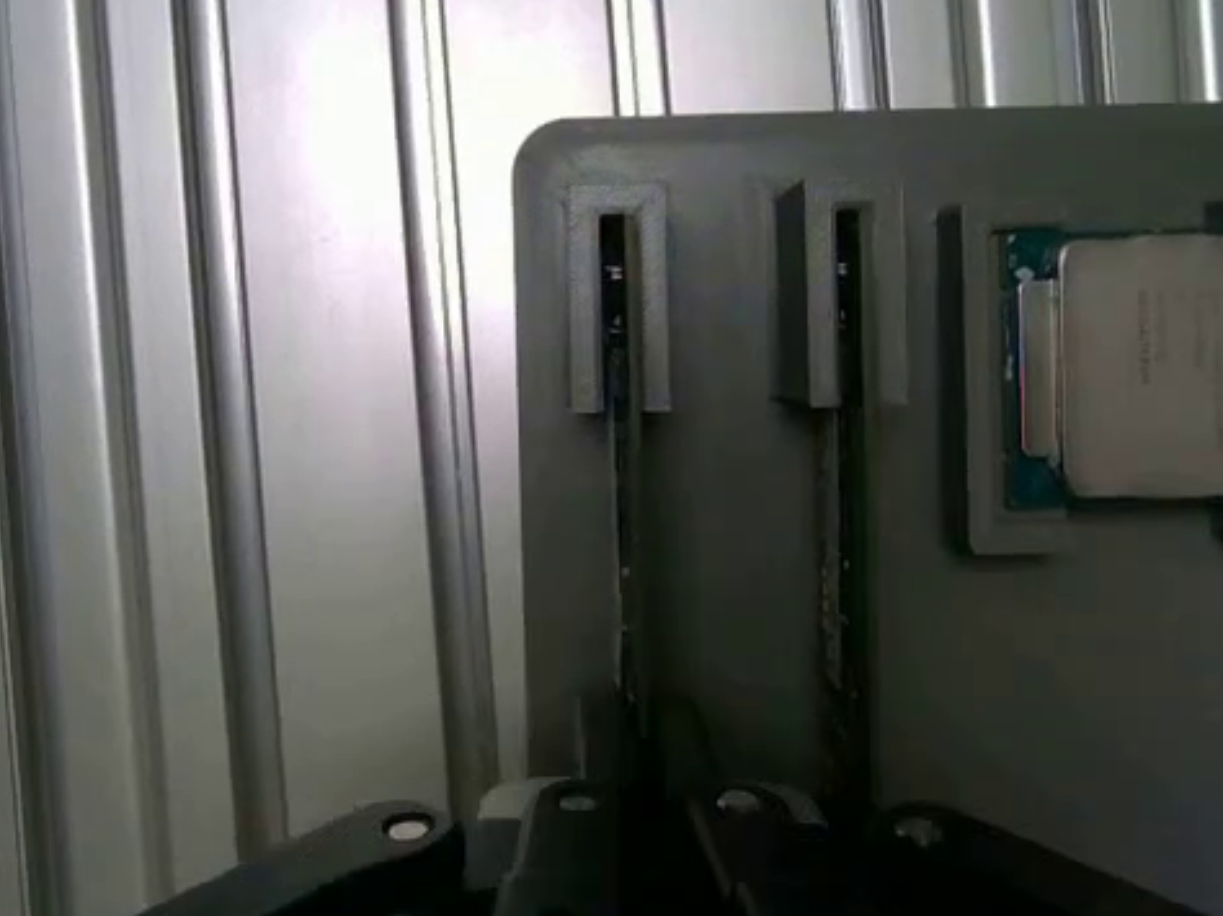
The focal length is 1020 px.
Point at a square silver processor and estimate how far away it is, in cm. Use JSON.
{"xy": [1175, 323], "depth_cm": 16.1}
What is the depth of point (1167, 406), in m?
0.16
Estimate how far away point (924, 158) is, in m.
0.17
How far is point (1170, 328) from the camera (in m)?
0.16
